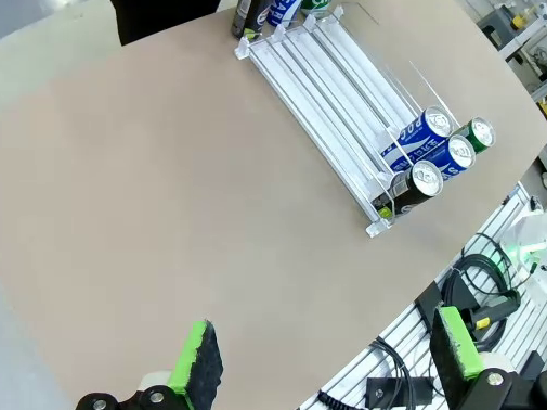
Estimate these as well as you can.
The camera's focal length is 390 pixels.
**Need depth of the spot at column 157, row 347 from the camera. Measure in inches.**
Maybe 18.2 in.

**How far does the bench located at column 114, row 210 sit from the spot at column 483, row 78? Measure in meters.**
Roughly 0.855 m.

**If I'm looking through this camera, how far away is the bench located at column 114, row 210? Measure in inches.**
I'd estimate 19.6 in.

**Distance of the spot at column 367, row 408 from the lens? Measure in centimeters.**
Maybe 64.4 cm.

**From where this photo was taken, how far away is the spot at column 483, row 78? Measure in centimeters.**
It's roughly 82.7 cm from the lens.

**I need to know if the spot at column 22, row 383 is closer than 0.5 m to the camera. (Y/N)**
N

